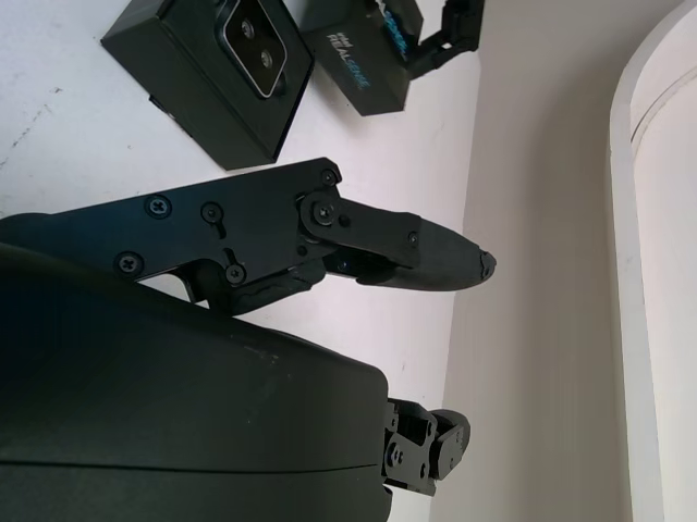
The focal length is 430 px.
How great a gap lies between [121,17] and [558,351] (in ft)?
2.133

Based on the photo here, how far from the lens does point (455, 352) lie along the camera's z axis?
697 mm

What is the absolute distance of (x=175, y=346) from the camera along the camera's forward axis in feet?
0.195

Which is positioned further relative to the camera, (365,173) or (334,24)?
(365,173)

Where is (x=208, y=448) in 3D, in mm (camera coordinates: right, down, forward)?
(-22, 27, 61)

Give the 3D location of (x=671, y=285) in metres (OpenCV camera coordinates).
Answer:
(0.468, 0.036, 0.632)

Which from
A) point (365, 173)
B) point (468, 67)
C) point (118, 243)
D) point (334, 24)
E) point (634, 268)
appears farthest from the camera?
point (468, 67)

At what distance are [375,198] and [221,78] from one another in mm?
271

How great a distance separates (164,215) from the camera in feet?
0.239

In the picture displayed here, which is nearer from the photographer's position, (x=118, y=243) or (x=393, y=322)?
(x=118, y=243)

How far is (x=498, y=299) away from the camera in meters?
0.709

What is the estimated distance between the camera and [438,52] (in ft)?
1.116

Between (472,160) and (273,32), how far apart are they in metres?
0.684

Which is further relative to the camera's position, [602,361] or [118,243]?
[602,361]

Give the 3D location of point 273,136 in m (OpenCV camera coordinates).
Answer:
(-0.046, -0.069, 0.235)

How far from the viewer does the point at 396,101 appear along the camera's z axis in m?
0.342

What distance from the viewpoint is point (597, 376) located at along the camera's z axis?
0.600 m

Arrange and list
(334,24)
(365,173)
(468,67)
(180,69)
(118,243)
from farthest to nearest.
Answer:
(468,67), (365,173), (334,24), (180,69), (118,243)

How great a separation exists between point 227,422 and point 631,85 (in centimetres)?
82.8

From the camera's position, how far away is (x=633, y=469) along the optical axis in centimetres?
46.8

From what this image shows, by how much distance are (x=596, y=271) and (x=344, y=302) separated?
1.566ft

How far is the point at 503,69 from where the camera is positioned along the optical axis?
0.926 m

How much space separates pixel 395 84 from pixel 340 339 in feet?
0.708
